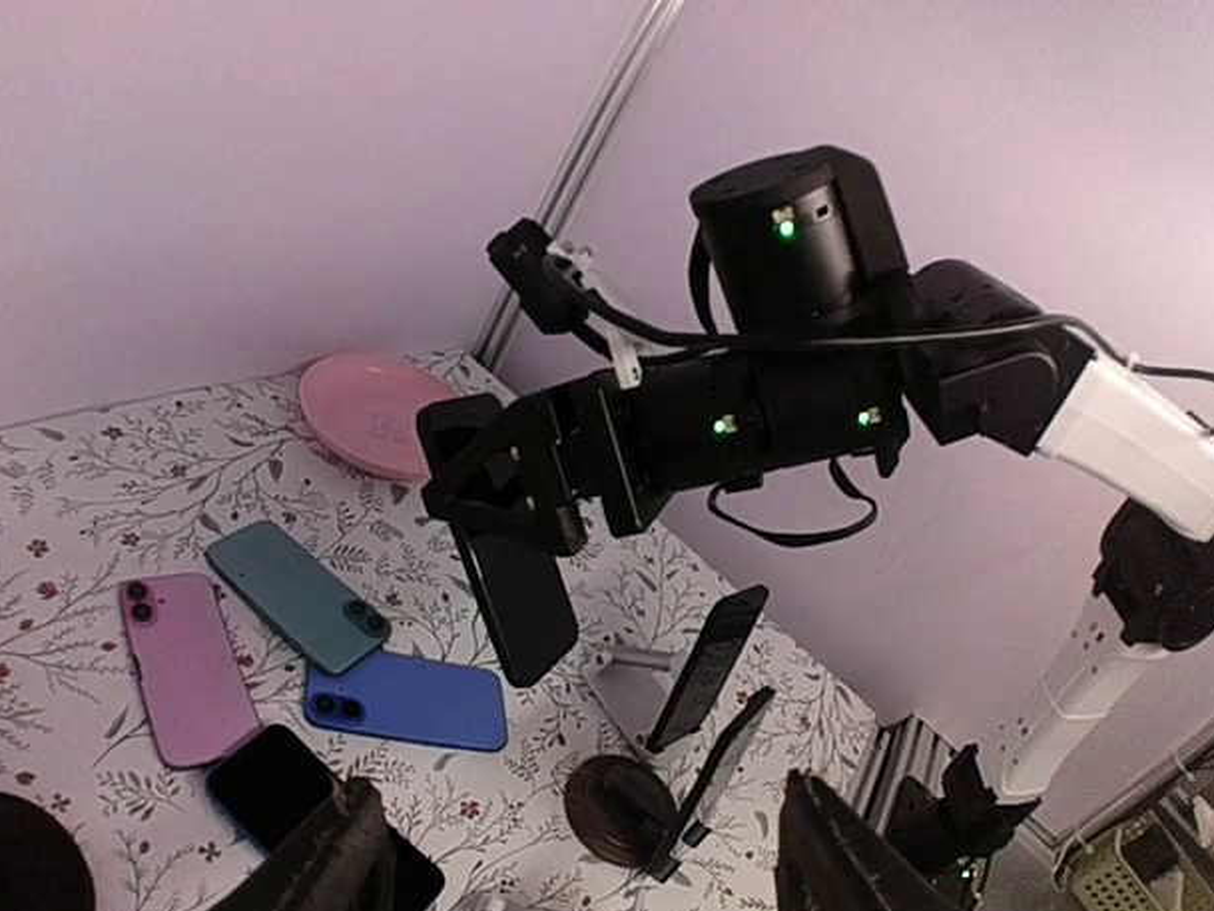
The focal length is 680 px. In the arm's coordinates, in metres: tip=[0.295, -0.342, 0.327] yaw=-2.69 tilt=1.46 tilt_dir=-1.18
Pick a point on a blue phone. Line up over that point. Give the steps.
Blue phone: pixel (262, 563)
Where the gripper would land: below the image
Offset right in the image ~ -0.116 m
Offset up in the image ~ 0.309 m
Image right, in the arm's axes = (cos(yaw), sin(yaw)) = (cos(-2.69), sin(-2.69)) = (-0.900, -0.436)
Image up, in the arm's axes = (-sin(yaw), cos(yaw)) = (0.436, -0.900)
Move = offset right * image right + offset up * image up = -0.116 * (-0.900, -0.436) + 0.309 * (0.436, -0.900) = (0.239, -0.228) m
Goal = tip + move = (0.295, -0.342) + (0.239, -0.228) = (0.534, -0.570) m
Length of the move = sqrt(0.239**2 + (-0.228)**2) = 0.330 m
Lined up before the move (within 0.02 m)? 0.330 >= 0.02, so no
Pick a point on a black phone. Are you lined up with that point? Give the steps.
Black phone: pixel (732, 618)
Where the gripper would land: below the image
Offset right in the image ~ 0.207 m
Offset up in the image ~ 0.287 m
Image right, in the arm's axes = (cos(yaw), sin(yaw)) = (cos(-2.69), sin(-2.69)) = (-0.900, -0.436)
Image up, in the arm's axes = (-sin(yaw), cos(yaw)) = (0.436, -0.900)
Move = offset right * image right + offset up * image up = 0.207 * (-0.900, -0.436) + 0.287 * (0.436, -0.900) = (-0.061, -0.349) m
Goal = tip + move = (0.295, -0.342) + (-0.061, -0.349) = (0.234, -0.691) m
Length of the move = sqrt((-0.061)**2 + (-0.349)**2) = 0.354 m
Lined up (within 0.02 m)? 0.354 >= 0.02, so no
